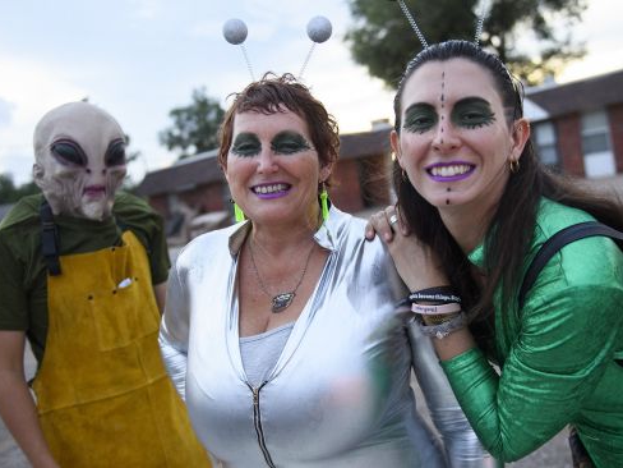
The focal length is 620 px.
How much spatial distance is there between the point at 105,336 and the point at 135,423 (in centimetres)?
33

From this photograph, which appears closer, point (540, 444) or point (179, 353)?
point (540, 444)

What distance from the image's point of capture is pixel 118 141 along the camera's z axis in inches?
88.5

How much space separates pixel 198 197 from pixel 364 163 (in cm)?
2974

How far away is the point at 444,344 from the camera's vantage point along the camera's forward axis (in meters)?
1.45

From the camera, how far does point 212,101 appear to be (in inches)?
2488

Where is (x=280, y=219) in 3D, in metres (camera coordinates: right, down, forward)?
(-0.09, -0.04, 1.72)

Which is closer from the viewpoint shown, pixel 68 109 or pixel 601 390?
pixel 601 390

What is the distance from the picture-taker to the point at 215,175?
30.3 metres

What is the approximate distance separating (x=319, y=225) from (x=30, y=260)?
0.96m

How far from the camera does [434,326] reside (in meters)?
1.45

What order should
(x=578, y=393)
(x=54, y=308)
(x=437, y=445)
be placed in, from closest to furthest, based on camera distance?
(x=578, y=393) → (x=437, y=445) → (x=54, y=308)

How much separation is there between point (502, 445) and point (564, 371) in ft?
0.73

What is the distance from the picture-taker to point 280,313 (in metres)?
1.68

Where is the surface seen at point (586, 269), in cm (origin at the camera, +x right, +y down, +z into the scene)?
(54, 7, 120)

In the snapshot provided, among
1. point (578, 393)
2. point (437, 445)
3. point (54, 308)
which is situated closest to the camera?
point (578, 393)

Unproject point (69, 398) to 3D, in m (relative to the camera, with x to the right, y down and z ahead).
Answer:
(-0.82, 0.55, 2.11)

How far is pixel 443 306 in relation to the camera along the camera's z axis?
4.70 ft

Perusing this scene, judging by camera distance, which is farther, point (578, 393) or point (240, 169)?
point (240, 169)

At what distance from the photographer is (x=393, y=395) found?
155 cm

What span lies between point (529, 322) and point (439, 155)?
435mm

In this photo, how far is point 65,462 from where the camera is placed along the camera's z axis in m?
2.13

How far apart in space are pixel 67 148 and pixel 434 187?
4.29 feet
